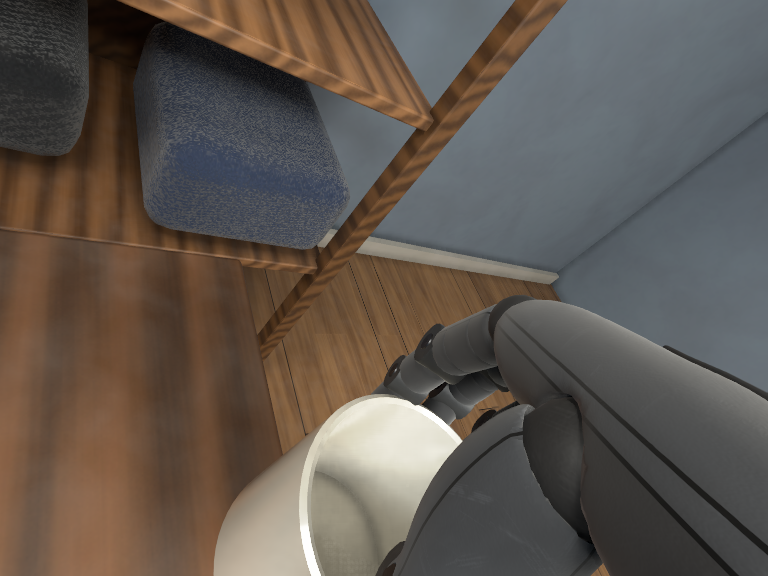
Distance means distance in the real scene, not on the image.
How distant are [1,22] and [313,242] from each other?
1.884ft

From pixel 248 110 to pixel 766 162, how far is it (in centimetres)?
244.6

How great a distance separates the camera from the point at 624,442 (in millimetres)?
66

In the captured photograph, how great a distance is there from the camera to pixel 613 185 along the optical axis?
7.428 feet

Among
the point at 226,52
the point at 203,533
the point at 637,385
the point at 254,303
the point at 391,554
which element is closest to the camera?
the point at 637,385

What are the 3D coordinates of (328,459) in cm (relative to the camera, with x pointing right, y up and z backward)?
(-2.8, -8.6, -22.9)

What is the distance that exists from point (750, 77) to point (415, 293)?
1655 mm

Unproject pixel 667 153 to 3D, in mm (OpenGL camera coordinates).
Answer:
(1350, 640, -2183)

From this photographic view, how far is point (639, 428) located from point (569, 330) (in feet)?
0.114

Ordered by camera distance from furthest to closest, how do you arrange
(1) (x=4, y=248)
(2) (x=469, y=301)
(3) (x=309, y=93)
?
(2) (x=469, y=301) → (3) (x=309, y=93) → (1) (x=4, y=248)

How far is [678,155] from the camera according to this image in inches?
87.82

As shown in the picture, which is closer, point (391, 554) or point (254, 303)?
point (391, 554)

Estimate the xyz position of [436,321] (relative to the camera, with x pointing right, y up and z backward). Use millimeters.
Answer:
(227, -145, -1982)

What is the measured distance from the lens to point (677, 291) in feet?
7.853

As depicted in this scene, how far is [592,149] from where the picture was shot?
6.432ft

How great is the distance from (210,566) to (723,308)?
104.35 inches

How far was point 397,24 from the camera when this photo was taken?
3.991ft

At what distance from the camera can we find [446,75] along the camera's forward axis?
1402 mm

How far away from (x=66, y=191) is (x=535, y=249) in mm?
2264

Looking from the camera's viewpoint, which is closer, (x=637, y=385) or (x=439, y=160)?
(x=637, y=385)

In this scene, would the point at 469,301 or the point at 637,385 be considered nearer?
the point at 637,385

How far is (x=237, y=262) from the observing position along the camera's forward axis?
1.251ft

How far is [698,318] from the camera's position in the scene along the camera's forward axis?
7.586 ft
